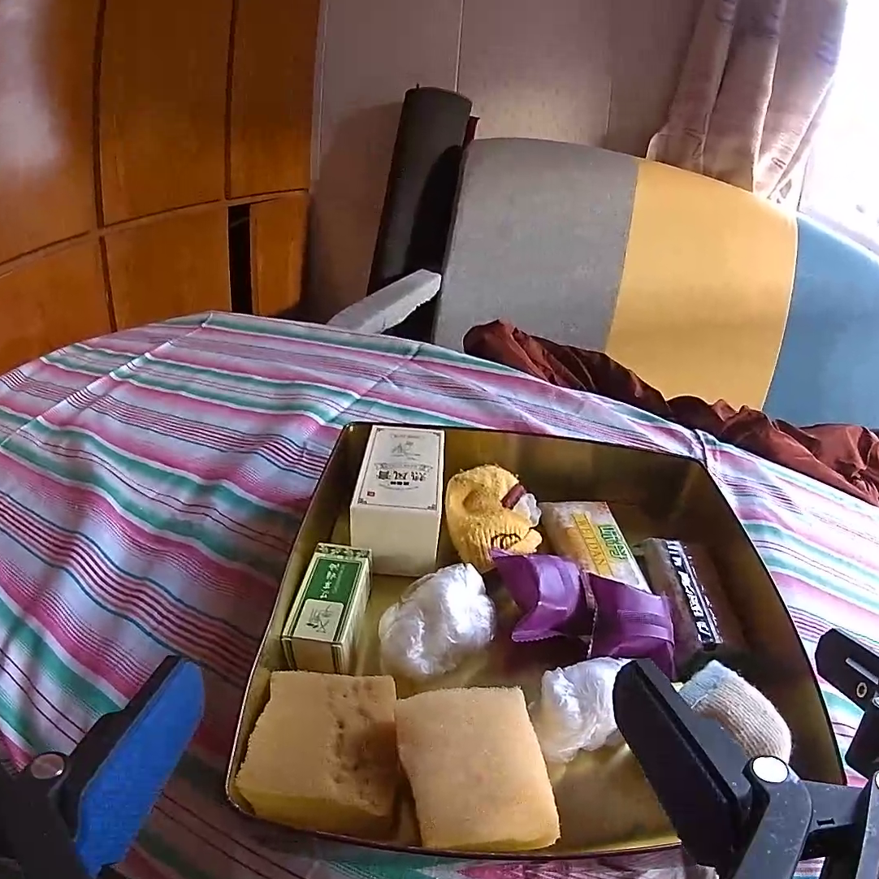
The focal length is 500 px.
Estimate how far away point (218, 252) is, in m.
0.99
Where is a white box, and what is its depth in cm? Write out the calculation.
Position in the image: (399, 499)
Edge pixels: (351, 498), (441, 504)
Size in pixels = √((441 - 351)² + (504 - 498)²) = 90 px
Physical size ≈ 5.2 cm
Distance from the camera = focal length · physical size / size in pixels = 500 · 5.2 / 90 = 28.9 cm
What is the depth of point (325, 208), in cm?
124.1
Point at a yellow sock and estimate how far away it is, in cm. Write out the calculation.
Position in the image: (488, 511)
Edge pixels: (447, 531), (519, 503)
Size in pixels = √((519 - 447)² + (531 - 503)²) = 77 px
Physical size ≈ 4.9 cm
Distance from the camera = focal length · physical size / size in pixels = 500 · 4.9 / 77 = 31.8 cm
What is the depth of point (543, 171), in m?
0.85
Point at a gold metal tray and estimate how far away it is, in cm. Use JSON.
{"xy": [738, 530], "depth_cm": 28.2}
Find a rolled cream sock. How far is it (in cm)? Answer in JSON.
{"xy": [740, 714], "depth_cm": 17.8}
